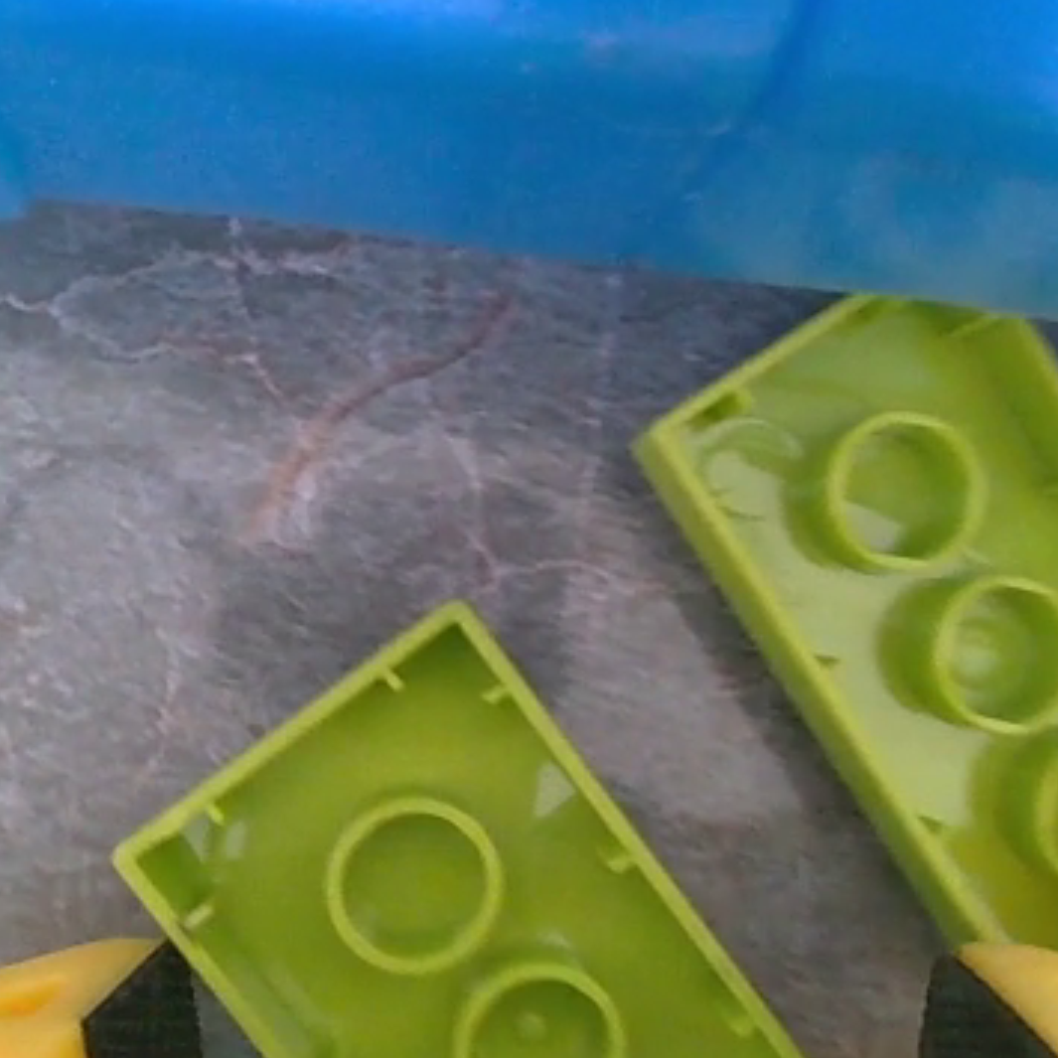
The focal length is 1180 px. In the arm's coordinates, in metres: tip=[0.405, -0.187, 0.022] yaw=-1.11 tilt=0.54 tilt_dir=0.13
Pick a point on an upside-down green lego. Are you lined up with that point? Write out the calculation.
Upside-down green lego: pixel (534, 993)
Spot straight below the gripper: (557, 993)
Offset right in the image: about -0.001 m
Offset up in the image: about 0.000 m
Image right, in the arm's axes = (cos(yaw), sin(yaw)) = (cos(-1.11), sin(-1.11)) = (0.445, -0.896)
Image up, in the arm's axes = (-sin(yaw), cos(yaw)) = (0.896, 0.445)
Move = offset right * image right + offset up * image up = -0.001 * (0.445, -0.896) + 0.000 * (0.896, 0.445) = (0.000, 0.001) m
Target = tip + move = (0.405, -0.187) + (0.000, 0.001) = (0.405, -0.186) m
Distance to move = sqrt(0.000^2 + 0.001^2) = 0.001 m
Lined up (within 0.02 m)? 0.001 < 0.02, so yes
